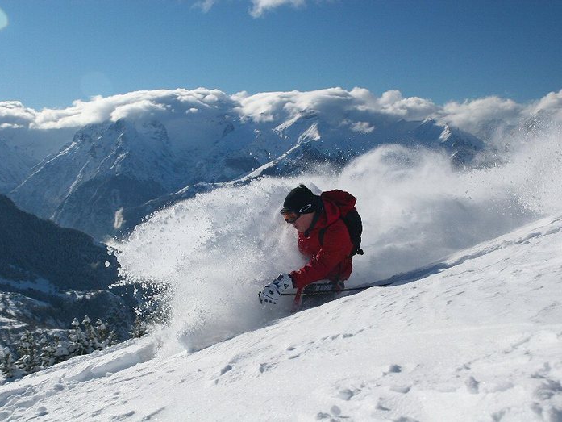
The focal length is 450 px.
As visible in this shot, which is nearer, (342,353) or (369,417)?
(369,417)

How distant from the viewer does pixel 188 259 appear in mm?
8804

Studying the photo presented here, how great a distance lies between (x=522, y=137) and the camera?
16072 mm

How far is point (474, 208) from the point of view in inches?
472

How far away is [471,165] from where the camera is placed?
17410 millimetres

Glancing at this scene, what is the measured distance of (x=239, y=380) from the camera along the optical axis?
174 inches

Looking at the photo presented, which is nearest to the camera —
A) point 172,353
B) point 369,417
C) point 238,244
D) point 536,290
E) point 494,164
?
point 369,417

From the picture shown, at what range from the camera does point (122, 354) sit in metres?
8.10

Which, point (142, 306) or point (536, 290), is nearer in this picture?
point (536, 290)

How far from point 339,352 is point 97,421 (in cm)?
261

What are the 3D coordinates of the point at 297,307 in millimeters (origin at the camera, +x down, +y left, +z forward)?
(1762, -311, 8263)

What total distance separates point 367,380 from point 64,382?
6.11m

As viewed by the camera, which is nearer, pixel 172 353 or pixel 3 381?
pixel 172 353

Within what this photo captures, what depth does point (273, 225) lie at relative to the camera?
953 centimetres

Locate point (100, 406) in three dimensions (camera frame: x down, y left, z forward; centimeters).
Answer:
(227, 210, 524)

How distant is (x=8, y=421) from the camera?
6.12m

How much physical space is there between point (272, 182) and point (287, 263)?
8.10ft

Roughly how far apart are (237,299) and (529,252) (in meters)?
4.85

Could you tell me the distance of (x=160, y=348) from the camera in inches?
314

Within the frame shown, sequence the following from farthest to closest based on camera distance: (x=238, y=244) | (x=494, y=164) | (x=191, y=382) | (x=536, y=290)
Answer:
(x=494, y=164) → (x=238, y=244) → (x=191, y=382) → (x=536, y=290)

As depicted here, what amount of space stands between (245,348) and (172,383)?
37.5 inches

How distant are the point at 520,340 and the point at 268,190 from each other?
7.57 metres

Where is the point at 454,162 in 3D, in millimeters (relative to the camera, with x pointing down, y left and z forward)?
(-2005, -7189, 18615)
